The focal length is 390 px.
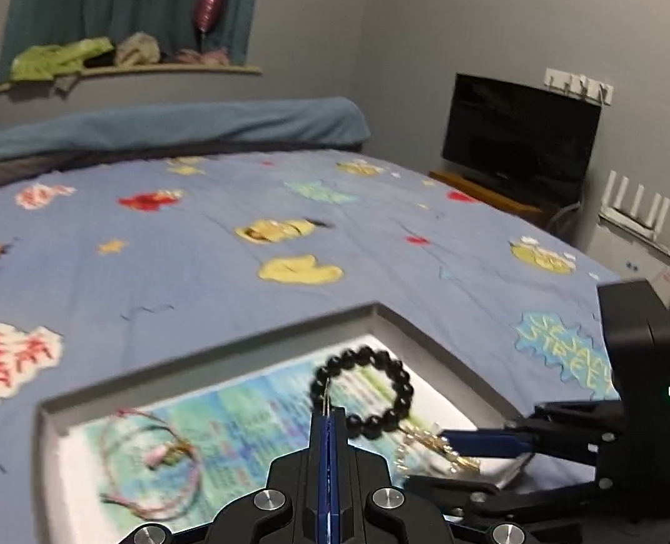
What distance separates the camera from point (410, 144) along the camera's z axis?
6.949 feet

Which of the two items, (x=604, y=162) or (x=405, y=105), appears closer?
(x=604, y=162)

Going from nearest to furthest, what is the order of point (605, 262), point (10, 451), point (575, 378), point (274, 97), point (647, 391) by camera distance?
point (647, 391)
point (10, 451)
point (575, 378)
point (605, 262)
point (274, 97)

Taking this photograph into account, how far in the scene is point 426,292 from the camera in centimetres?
44.8

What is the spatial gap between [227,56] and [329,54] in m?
0.674

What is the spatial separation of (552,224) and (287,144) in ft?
3.407

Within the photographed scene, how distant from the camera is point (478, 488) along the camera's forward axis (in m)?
0.157

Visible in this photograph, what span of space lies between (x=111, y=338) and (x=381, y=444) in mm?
254

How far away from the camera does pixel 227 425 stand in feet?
0.793

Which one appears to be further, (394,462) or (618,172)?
(618,172)

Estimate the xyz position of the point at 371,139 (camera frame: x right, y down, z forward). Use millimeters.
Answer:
(230, -851, 2363)

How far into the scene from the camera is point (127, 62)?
1.752m

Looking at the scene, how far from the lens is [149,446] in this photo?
0.700ft

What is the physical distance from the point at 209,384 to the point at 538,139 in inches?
60.76

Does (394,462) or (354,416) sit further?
(354,416)

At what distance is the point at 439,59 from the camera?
1.857 m

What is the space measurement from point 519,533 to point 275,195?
724 millimetres

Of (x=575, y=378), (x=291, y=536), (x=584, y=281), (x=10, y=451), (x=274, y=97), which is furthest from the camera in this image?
(x=274, y=97)

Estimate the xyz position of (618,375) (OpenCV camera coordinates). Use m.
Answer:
(0.093, 0.030, 0.098)

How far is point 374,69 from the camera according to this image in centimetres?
226.3

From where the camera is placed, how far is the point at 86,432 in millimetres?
211

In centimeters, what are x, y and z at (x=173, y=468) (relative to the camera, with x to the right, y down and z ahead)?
(-10.2, 12.0, 20.3)

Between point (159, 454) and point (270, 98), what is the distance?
2.419 metres
